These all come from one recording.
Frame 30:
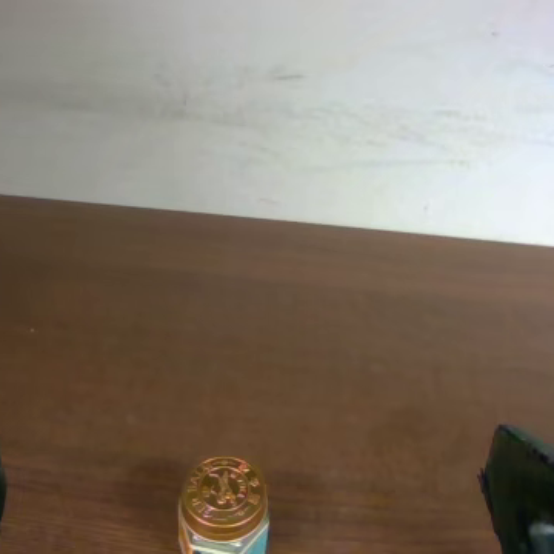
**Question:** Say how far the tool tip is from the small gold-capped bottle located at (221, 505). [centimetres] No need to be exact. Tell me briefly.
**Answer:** 14 centimetres in a straight line.

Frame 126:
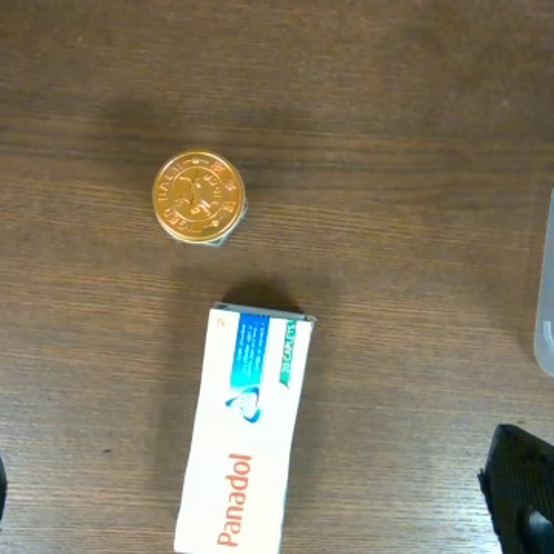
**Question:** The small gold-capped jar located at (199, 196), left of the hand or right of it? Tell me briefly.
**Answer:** Left for the small gold-capped jar located at (199, 196).

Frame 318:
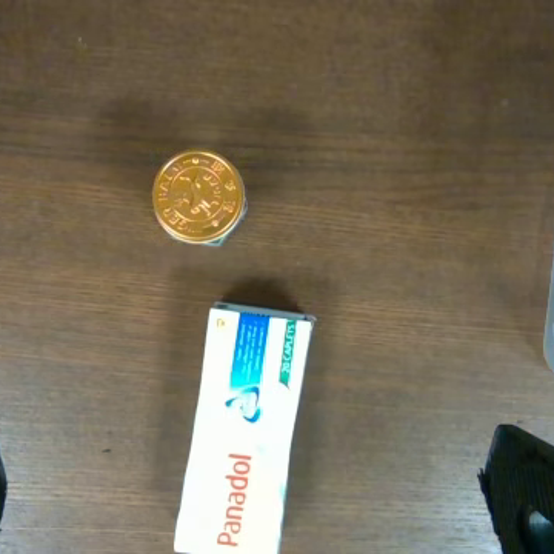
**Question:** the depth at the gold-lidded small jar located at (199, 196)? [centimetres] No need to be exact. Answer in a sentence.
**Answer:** It's about 21 centimetres away.

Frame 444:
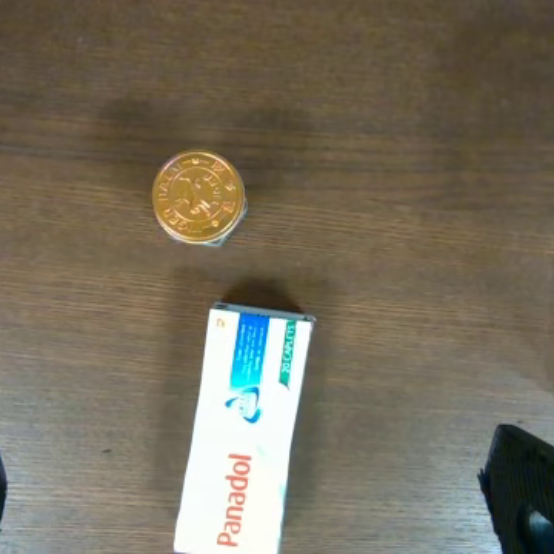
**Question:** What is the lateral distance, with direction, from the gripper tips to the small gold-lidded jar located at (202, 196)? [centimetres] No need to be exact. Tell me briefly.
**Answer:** About 2 centimetres left.

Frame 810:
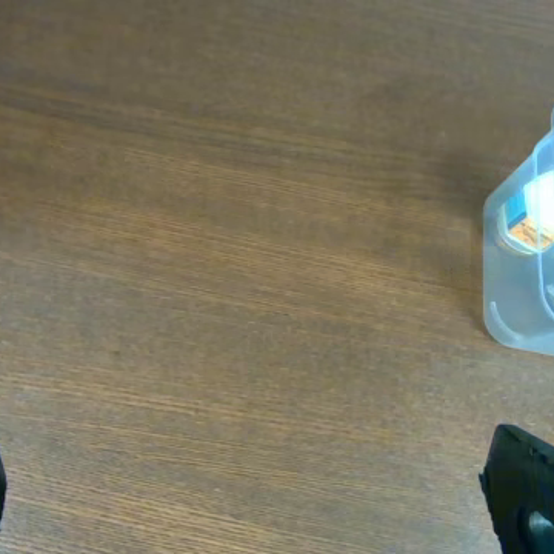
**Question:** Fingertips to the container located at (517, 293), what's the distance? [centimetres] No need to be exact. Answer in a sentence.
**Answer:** The fingertips are 27 centimetres from the container located at (517, 293).

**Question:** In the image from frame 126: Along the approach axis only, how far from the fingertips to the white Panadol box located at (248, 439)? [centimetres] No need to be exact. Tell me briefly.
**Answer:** About 10 centimetres.

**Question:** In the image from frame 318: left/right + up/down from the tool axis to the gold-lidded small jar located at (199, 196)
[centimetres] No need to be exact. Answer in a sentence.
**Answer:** Move 2 centimetres left and 1 centimetre up to align with the gold-lidded small jar located at (199, 196).

